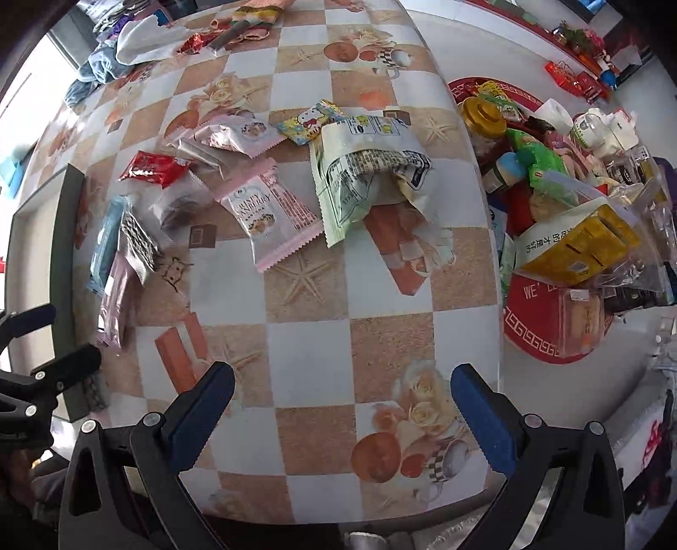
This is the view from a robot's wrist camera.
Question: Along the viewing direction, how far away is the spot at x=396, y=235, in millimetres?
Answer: about 165 mm

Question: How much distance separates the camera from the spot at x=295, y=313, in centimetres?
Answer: about 15.8 cm

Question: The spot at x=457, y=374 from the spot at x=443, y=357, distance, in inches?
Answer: about 2.8 in

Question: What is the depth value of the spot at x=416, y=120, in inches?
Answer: about 6.9 in

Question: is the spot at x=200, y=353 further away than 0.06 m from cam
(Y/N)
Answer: Y

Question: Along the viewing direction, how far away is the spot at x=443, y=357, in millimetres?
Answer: about 157 mm

